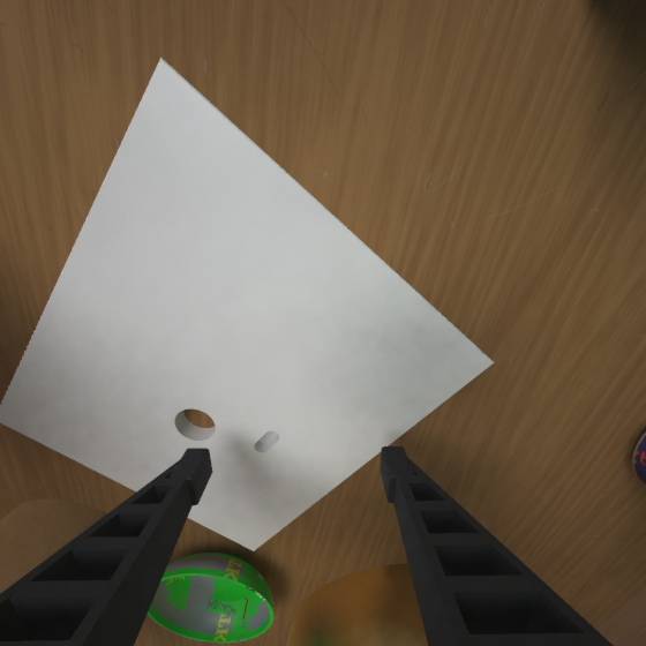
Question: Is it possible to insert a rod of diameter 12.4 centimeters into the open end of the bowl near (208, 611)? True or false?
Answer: false

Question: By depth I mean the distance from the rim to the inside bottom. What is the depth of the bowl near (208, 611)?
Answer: approx. 1.6 centimeters

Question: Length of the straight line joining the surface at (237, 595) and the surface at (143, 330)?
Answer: approx. 20.9 centimeters

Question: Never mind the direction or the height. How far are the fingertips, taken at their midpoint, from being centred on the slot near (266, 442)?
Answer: approx. 2.1 centimeters

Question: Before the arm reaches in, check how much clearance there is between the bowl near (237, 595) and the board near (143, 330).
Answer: approx. 1.1 centimeters

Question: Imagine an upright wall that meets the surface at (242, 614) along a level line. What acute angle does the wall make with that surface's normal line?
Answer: approx. 46 deg

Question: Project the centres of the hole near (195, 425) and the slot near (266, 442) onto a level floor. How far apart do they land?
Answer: approx. 3.5 centimeters

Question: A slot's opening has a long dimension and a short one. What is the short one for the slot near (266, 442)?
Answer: approx. 0.8 centimeters

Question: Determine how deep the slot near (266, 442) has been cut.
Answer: approx. 0.6 centimeters

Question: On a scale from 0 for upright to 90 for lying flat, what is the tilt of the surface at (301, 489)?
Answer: approx. 90 deg

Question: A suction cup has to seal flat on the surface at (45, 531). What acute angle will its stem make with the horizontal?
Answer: approx. 2 deg

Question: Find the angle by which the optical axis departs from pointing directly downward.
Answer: approx. 22 deg

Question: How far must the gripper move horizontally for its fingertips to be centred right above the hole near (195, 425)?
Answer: approx. 5.2 centimeters

